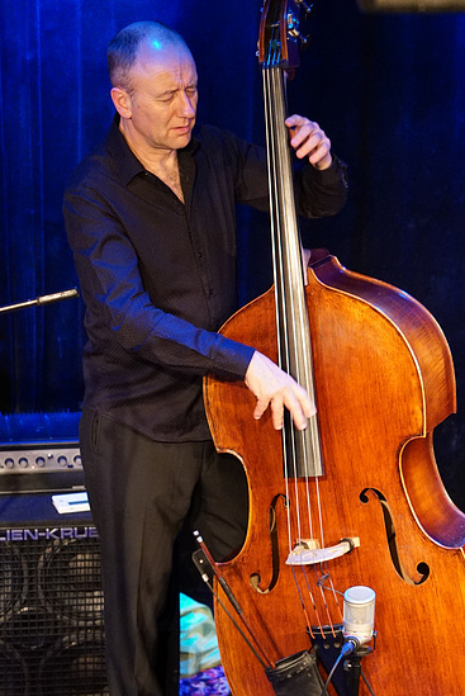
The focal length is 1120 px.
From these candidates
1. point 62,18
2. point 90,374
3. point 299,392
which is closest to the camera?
point 299,392

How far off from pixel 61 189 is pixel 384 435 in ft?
5.42

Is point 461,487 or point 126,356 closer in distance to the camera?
point 126,356

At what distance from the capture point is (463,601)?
218cm

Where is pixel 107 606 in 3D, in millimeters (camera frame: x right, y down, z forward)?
(-307, 633, 2735)

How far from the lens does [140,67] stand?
2520 mm

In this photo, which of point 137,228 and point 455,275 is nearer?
point 137,228

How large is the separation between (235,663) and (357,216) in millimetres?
1652

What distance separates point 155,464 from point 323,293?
2.05ft

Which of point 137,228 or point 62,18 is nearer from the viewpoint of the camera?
point 137,228

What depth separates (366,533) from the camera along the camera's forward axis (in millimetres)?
2260

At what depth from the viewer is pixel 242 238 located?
3615 millimetres

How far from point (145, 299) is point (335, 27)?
148 centimetres

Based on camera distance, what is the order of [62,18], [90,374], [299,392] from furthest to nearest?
[62,18]
[90,374]
[299,392]

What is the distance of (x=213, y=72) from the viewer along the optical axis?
3.49 meters

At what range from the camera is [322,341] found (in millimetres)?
2322

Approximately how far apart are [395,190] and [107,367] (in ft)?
4.48

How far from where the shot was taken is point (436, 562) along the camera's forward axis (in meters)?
2.19

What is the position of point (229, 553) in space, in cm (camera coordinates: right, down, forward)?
(-1, 48, 262)

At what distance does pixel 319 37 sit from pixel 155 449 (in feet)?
5.06

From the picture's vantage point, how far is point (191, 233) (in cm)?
264

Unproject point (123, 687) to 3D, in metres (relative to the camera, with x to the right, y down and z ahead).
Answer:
(-0.27, 0.83, 2.73)

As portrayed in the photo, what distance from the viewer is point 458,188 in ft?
11.9
